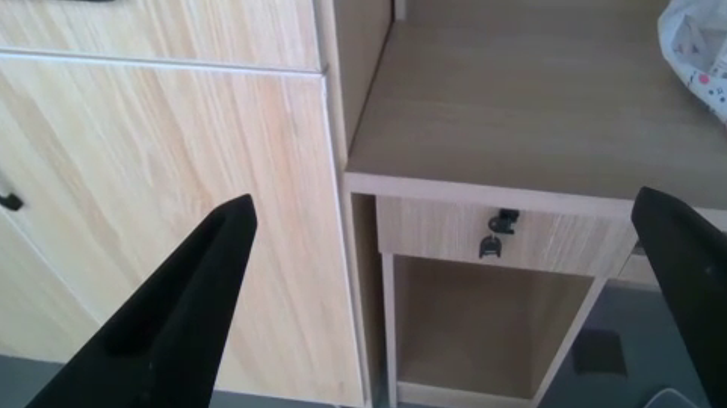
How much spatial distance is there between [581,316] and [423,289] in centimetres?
42.1

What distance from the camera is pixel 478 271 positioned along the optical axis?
1056 millimetres

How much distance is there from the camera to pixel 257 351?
80.8cm

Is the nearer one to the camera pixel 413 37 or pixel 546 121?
pixel 546 121

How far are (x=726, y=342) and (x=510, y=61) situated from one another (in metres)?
0.581

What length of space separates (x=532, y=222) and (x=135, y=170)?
1.394ft

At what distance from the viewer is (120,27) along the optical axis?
1.398ft

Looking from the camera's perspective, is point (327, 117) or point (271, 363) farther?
point (271, 363)

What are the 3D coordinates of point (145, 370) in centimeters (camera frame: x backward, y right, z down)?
(-8.1, -3.5, 2.7)

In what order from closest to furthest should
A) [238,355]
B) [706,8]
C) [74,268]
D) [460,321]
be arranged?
[706,8]
[74,268]
[238,355]
[460,321]

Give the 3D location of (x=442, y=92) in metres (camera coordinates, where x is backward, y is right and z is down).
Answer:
(-0.582, 0.093, -0.128)

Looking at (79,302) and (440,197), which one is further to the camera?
(79,302)

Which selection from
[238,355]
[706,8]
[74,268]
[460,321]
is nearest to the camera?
[706,8]

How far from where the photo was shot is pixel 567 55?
623mm

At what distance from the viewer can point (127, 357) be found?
0.275ft

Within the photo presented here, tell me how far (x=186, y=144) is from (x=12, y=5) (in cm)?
16.9

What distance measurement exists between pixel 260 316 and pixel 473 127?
0.411 metres

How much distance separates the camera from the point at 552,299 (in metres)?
0.800

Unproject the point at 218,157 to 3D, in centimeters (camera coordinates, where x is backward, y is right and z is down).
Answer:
(-51.0, -14.4, -4.5)

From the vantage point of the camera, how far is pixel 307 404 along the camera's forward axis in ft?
3.271

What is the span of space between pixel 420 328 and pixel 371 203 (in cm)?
45.8

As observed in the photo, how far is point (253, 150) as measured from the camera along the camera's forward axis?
0.496 meters

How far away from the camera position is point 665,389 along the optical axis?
96.9 cm
